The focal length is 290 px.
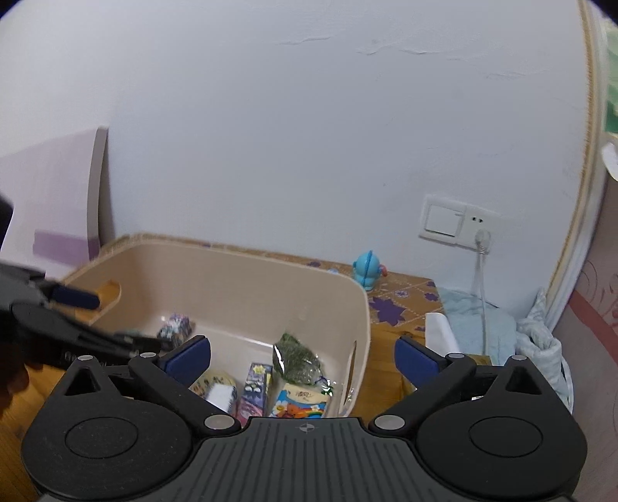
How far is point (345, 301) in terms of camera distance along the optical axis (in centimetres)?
30.0

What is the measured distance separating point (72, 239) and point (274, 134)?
62.0cm

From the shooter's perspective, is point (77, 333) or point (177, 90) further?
point (177, 90)

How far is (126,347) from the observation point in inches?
6.26

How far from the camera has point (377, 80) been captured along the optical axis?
442mm

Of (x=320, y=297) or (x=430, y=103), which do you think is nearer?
(x=320, y=297)

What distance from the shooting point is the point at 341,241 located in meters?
0.596

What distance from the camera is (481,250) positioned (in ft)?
1.751

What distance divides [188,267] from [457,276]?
540 millimetres

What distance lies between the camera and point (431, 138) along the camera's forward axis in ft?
1.550

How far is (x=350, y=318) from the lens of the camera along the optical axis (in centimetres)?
29.2

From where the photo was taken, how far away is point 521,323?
20.13 inches

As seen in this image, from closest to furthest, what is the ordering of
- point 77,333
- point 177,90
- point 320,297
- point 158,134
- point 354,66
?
point 77,333 → point 320,297 → point 354,66 → point 177,90 → point 158,134

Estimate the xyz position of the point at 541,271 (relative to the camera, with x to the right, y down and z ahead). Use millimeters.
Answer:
(569, 0, 529)

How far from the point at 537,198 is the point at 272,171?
58.2 cm

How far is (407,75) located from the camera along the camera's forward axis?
0.425 m

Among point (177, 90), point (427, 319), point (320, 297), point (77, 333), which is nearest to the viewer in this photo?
point (77, 333)

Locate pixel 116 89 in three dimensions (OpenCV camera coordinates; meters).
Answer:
(-0.494, -0.472, 0.507)

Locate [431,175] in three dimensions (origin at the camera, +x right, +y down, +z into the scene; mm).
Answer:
(241, -187, 504)

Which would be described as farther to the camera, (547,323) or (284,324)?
(547,323)

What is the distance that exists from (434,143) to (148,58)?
678 mm

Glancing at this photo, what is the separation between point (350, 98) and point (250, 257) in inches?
14.73

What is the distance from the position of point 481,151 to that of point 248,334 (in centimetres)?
53.6
